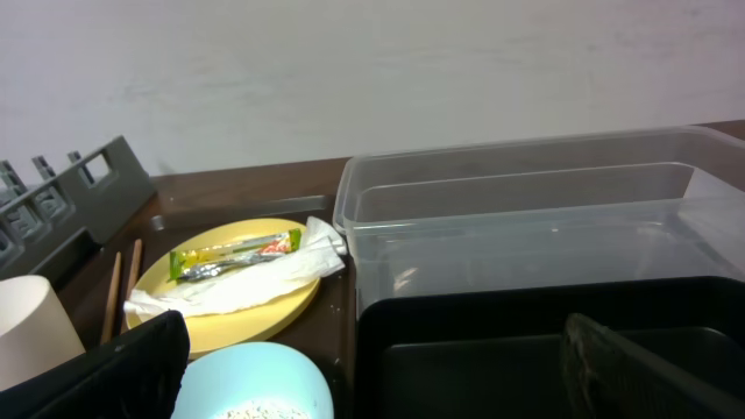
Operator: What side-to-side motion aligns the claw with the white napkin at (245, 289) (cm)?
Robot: 11.4 centimeters to the left
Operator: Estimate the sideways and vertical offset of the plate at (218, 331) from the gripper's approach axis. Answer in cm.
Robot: 13.2 centimeters to the left and 16.2 centimeters down
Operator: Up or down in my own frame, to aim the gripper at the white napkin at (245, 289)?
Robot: down
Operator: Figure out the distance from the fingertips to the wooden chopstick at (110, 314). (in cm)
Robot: 36.7 centimeters
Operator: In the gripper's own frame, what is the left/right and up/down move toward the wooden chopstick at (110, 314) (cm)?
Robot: 24.9 centimeters to the left and 17.1 centimeters down
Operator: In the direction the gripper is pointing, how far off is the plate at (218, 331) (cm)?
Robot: 18.0 centimeters
